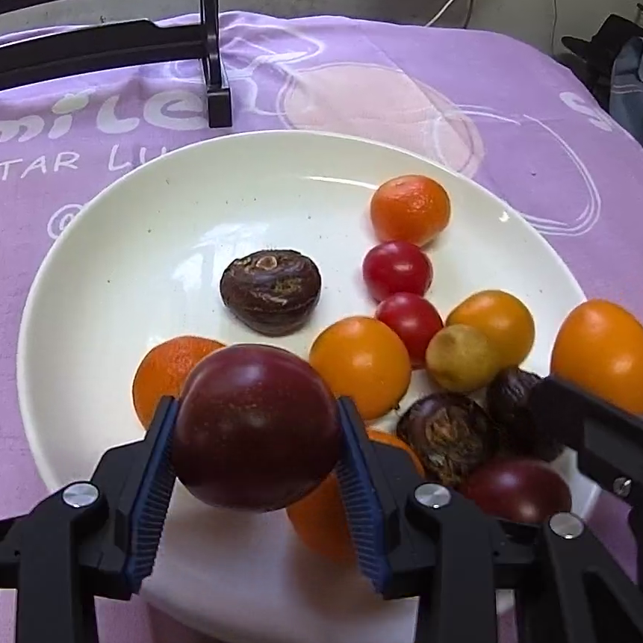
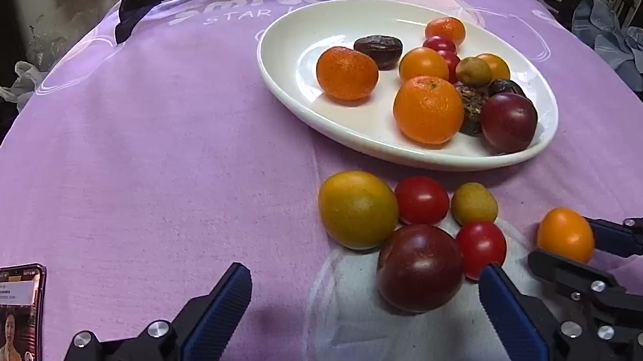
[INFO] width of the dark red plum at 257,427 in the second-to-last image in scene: 35mm
